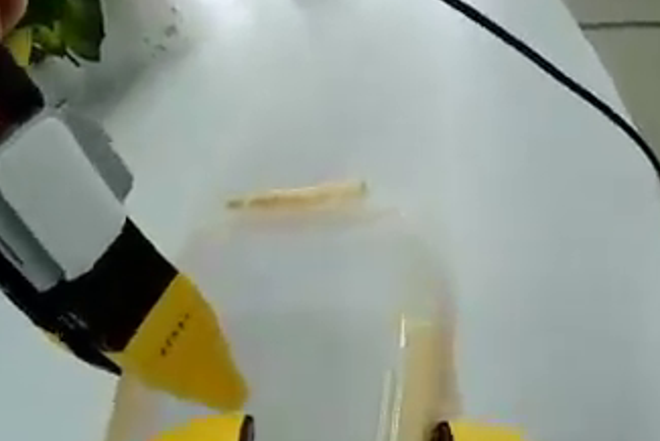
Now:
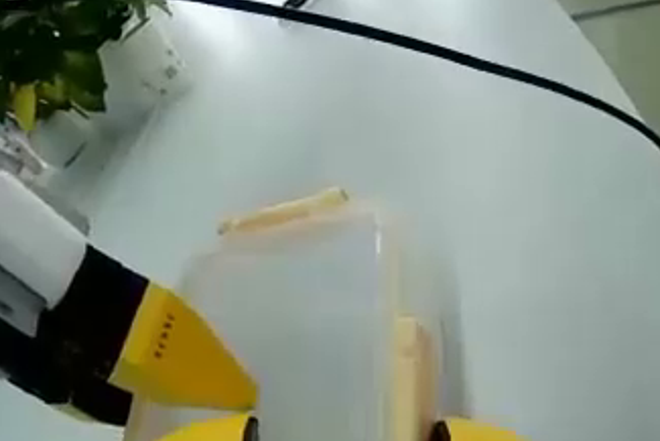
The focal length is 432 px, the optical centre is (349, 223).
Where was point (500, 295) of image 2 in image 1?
[495, 297]
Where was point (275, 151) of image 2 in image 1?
[275, 123]
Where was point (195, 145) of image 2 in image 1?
[192, 107]
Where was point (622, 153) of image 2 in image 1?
[623, 174]
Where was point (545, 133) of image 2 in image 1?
[551, 143]
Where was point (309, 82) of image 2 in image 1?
[316, 58]
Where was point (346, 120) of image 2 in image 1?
[352, 102]
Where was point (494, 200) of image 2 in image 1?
[496, 202]
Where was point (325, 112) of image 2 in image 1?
[331, 91]
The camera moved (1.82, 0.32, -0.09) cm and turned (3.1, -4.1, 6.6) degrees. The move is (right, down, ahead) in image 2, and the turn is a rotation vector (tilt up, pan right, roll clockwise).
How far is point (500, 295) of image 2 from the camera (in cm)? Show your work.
Same point in image 1: (495, 297)
Lens distortion: too large to triangulate
Estimated depth ~ 19.3 cm
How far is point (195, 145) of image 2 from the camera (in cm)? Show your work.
Same point in image 1: (192, 107)
Lens distortion: too large to triangulate
Estimated depth ~ 43.2 cm
